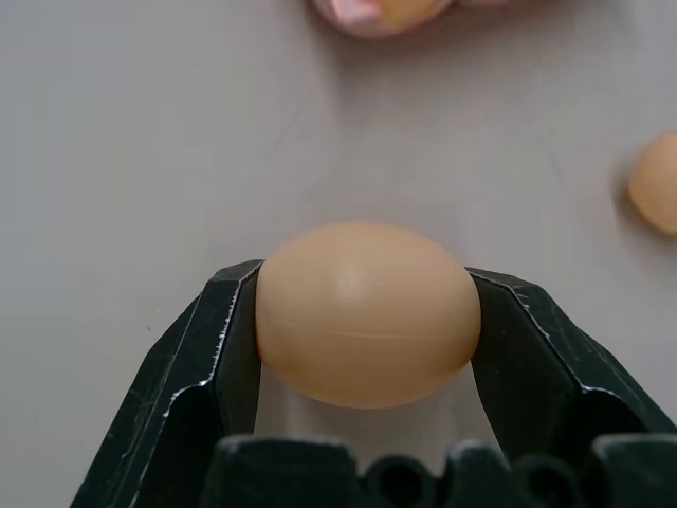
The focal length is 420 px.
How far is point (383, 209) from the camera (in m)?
0.122
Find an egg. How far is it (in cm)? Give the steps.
Location: (367, 309)
Endpoints: (256, 315), (479, 315)
Apparent span = 479 - 256 = 223 px
Actual span ~ 4.3 cm
Depth = focal length * actual span / apparent span = 420 * 4.3 / 223 = 8.1 cm
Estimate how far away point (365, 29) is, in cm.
11.6
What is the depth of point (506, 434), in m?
0.075
